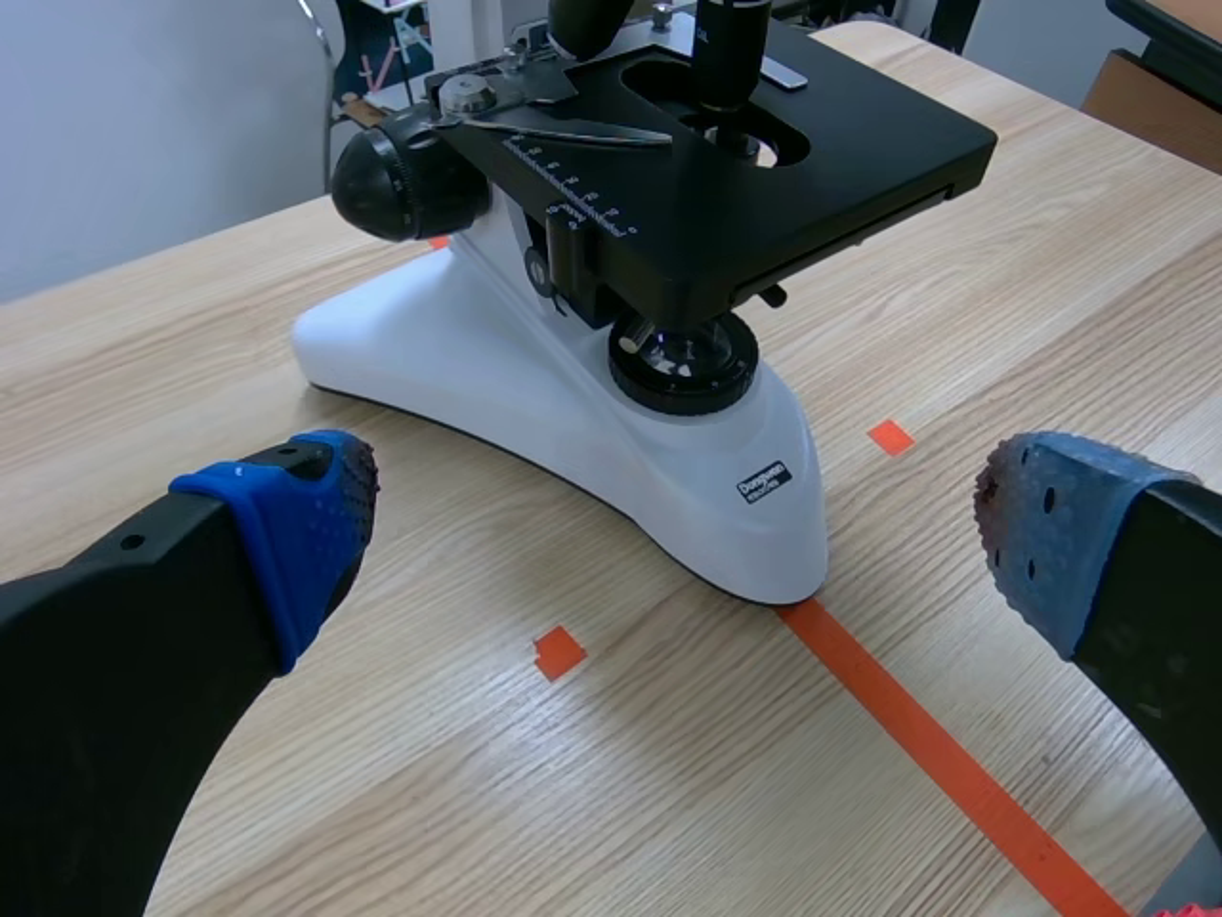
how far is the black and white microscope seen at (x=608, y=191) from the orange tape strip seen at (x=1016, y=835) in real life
Around 27.9 cm.
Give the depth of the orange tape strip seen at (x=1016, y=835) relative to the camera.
Its depth is about 28.5 cm.
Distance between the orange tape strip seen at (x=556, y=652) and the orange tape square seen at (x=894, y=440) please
The distance is about 21.7 cm.
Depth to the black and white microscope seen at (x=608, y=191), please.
21.7 cm from the camera.
